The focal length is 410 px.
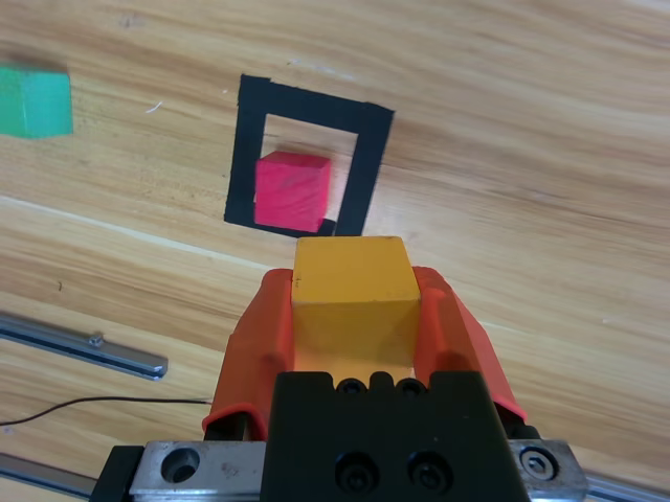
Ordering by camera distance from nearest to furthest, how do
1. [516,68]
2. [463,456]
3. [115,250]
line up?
[463,456] < [516,68] < [115,250]

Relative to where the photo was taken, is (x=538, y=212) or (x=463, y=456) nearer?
(x=463, y=456)

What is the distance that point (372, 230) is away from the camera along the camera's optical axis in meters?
0.29

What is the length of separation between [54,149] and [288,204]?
0.20m

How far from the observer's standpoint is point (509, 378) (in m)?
0.33

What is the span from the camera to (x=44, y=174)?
0.31 m

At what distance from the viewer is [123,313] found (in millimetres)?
352

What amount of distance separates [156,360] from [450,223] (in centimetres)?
27.4

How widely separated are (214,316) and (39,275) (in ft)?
0.52

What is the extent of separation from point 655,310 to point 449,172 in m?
0.18

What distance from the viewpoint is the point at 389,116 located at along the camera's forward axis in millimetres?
263

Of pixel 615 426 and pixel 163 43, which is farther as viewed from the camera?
pixel 615 426

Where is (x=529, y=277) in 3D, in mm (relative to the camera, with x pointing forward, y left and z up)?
(292, -139, -13)

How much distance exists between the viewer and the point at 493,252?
0.29 m

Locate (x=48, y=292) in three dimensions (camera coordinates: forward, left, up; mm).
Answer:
(354, 250, -28)

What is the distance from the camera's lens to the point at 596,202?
26.6cm

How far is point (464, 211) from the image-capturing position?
280 mm

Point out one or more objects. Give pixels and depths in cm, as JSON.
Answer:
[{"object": "yellow cube", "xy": [349, 297], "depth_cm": 12.6}]
